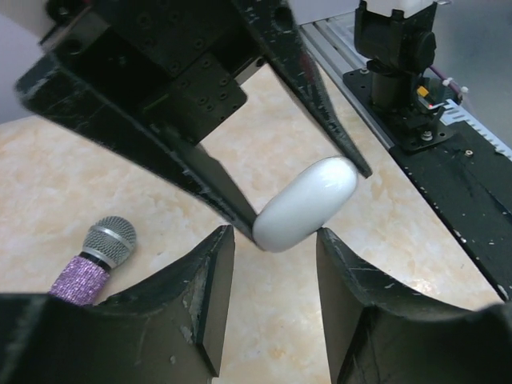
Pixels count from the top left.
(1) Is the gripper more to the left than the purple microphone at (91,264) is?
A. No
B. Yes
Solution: A
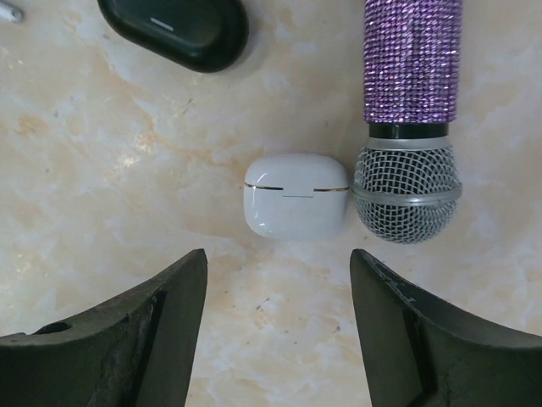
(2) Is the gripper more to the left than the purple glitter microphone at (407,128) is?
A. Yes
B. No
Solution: A
